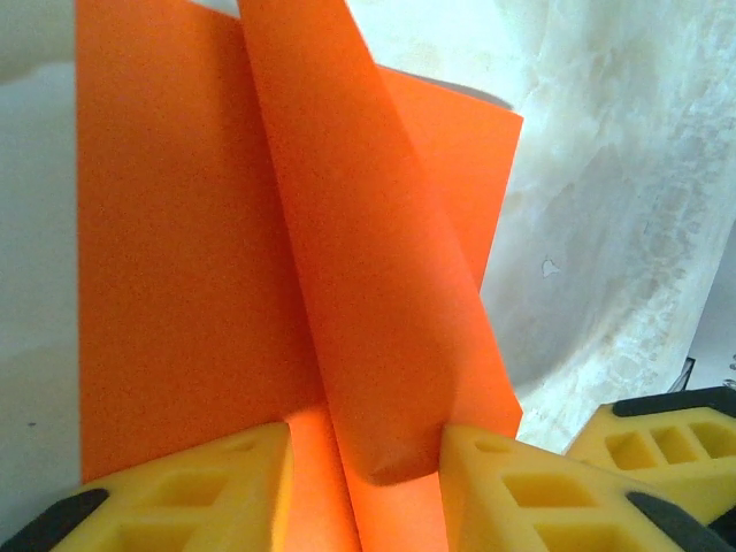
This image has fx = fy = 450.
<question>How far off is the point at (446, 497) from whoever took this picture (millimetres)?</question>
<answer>87 mm</answer>
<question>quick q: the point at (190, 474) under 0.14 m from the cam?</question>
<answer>yes</answer>
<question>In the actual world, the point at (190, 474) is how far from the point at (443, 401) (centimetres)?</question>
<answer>4.7 cm</answer>
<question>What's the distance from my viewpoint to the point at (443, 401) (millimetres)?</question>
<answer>88 mm</answer>
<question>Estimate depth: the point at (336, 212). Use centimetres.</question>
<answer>7.1 cm</answer>
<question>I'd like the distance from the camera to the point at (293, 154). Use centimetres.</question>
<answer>6.7 cm</answer>
